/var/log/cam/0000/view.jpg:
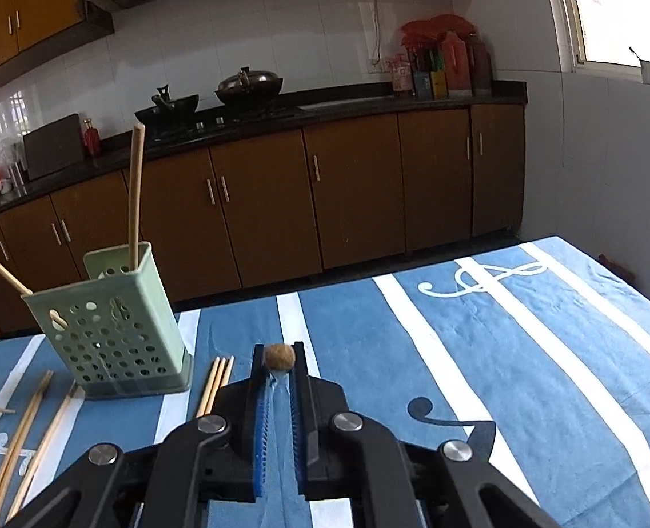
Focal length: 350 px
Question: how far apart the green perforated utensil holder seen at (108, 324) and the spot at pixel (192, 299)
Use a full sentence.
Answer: The spot at pixel (192, 299) lies at a distance from the green perforated utensil holder seen at (108, 324) of about 136.5 cm.

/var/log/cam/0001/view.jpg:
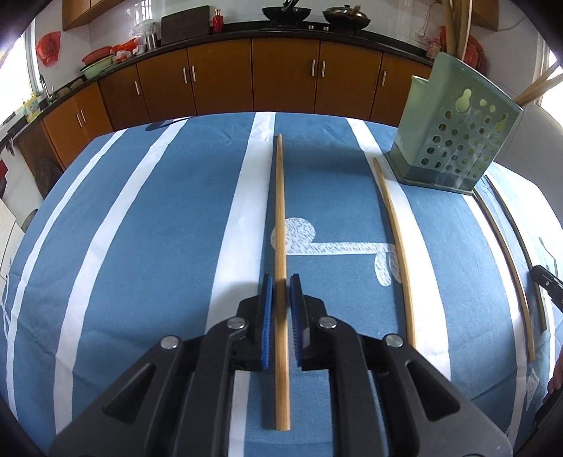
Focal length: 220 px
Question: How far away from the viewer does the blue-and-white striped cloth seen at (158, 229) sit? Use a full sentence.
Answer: The blue-and-white striped cloth seen at (158, 229) is at a depth of 14.9 cm.

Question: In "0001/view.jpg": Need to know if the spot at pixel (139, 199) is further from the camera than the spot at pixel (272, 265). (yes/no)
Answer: Yes

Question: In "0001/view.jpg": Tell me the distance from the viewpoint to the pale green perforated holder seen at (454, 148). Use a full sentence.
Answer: The range from the camera to the pale green perforated holder seen at (454, 148) is 14.8 cm.

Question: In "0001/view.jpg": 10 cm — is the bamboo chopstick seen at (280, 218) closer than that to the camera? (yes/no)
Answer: No

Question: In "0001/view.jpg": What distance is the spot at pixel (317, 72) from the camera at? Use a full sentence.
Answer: The camera is separated from the spot at pixel (317, 72) by 96.1 cm.

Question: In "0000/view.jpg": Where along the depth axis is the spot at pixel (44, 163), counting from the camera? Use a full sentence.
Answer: The spot at pixel (44, 163) has a depth from the camera of 144.5 cm.

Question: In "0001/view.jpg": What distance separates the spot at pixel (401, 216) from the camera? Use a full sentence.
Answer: The distance from the camera to the spot at pixel (401, 216) is 16.4 cm.

